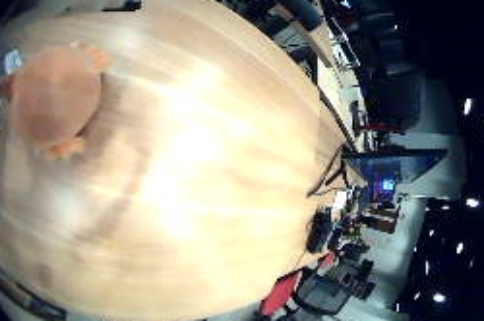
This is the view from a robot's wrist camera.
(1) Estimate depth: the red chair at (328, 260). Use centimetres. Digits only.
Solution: 137.6
